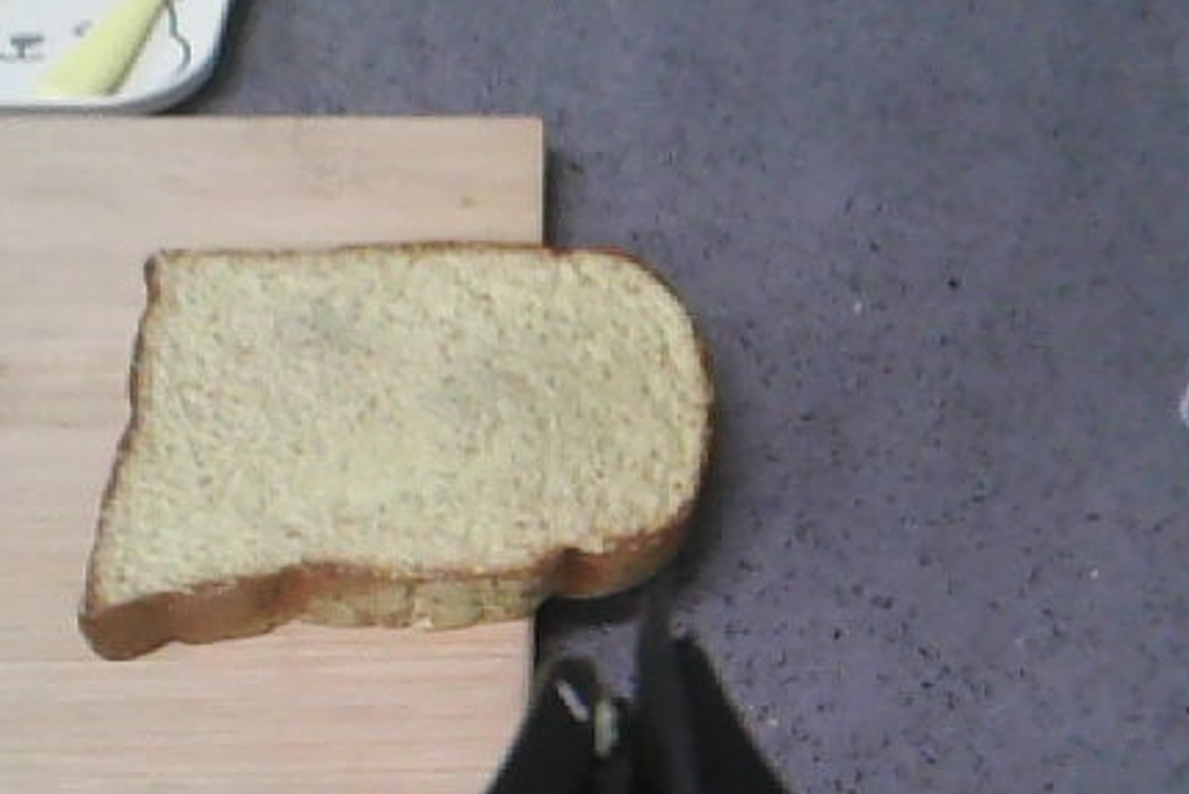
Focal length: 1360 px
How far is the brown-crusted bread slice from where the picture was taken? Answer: 325 mm, roughly.
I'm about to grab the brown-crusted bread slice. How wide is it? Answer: 139 mm wide.
